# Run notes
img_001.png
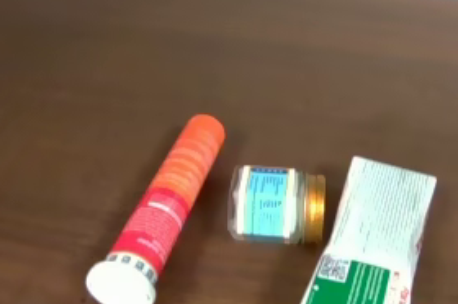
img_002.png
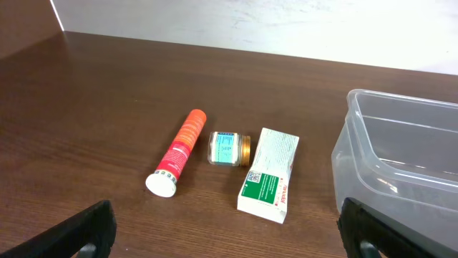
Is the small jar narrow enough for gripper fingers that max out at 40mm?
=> no
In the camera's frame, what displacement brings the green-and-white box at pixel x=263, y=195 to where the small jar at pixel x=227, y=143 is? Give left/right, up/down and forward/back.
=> 37mm to the left, then 52mm up, then 42mm forward
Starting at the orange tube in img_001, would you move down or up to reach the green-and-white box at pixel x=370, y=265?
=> down
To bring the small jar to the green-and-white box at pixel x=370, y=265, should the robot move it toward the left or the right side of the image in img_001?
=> right
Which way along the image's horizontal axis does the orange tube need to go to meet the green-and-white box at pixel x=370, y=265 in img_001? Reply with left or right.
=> right
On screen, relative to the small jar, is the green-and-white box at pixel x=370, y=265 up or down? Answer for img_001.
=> down
